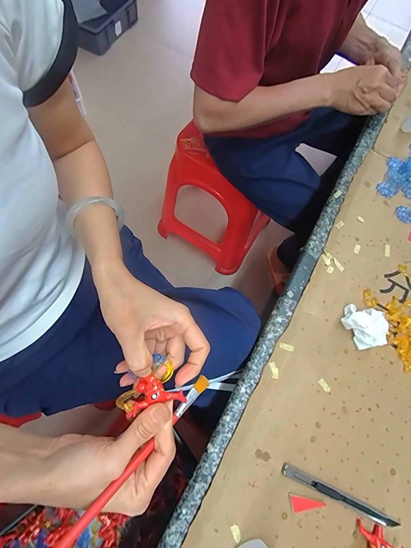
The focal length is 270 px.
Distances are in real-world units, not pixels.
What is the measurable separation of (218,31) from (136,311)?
43.6 cm

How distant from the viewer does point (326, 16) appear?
462mm

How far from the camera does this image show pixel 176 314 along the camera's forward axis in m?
0.25

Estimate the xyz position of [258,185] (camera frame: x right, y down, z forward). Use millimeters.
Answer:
(130, -218, 666)

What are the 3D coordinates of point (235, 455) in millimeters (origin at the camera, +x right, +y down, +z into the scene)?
(35, 209, 312)

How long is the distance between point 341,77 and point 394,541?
652 mm

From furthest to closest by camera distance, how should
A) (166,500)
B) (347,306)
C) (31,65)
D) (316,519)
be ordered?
1. (166,500)
2. (347,306)
3. (316,519)
4. (31,65)

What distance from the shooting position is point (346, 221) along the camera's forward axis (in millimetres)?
445

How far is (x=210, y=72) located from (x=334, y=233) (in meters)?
0.33

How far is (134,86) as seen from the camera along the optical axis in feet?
5.65

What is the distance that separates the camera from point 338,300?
1.286 ft

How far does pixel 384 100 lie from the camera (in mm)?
457

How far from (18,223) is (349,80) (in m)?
0.54

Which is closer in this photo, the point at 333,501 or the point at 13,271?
the point at 13,271

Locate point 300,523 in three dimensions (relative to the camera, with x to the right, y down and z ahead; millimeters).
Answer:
(105, 275, 297)

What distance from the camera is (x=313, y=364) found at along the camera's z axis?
0.36 meters

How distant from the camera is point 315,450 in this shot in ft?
1.06

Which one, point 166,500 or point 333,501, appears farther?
point 166,500

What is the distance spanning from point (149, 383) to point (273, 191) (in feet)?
1.80

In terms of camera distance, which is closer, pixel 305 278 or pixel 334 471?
pixel 334 471

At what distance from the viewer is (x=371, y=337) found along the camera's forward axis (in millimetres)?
353

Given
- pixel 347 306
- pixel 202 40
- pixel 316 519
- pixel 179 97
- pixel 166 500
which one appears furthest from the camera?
pixel 179 97

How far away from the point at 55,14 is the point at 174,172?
0.67 meters
